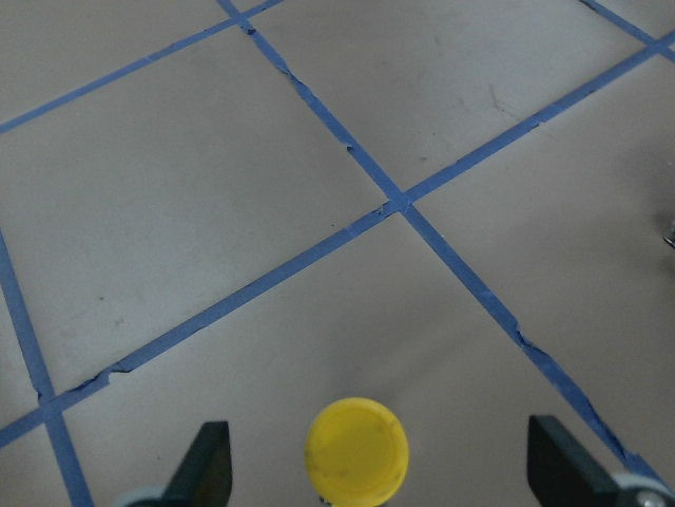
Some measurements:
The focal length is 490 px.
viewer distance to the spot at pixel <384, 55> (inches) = 15.3
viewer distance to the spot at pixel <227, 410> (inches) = 10.5
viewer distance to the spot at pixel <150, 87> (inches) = 15.5
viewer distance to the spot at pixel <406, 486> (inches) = 9.5
